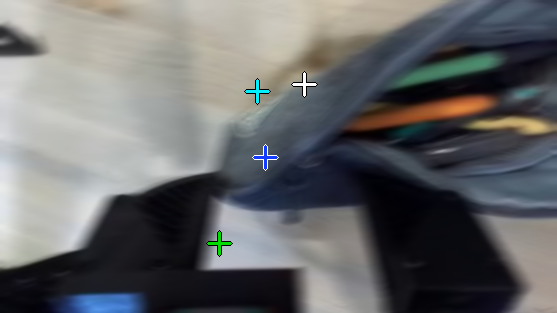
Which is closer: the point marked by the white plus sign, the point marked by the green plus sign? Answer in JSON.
{"answer": "point marked by the white plus sign"}
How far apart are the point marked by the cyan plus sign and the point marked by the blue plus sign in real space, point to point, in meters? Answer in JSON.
{"answer_m": 0.089}
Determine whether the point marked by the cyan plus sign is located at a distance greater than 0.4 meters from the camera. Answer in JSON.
{"answer": false}
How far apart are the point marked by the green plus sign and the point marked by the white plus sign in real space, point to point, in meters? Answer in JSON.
{"answer_m": 0.169}
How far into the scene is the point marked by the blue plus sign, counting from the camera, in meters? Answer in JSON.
{"answer_m": 0.177}
